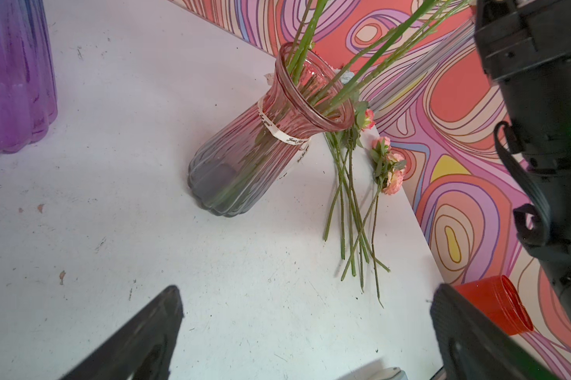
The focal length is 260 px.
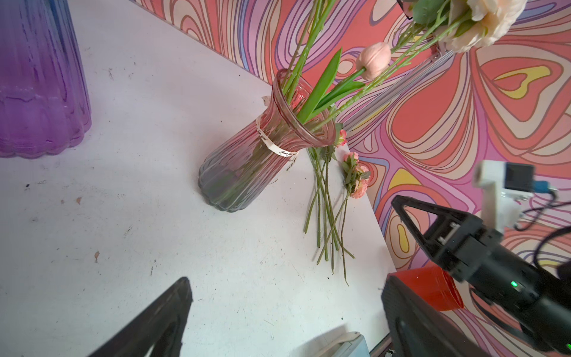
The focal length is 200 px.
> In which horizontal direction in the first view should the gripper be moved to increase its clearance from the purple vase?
right
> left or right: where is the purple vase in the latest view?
left
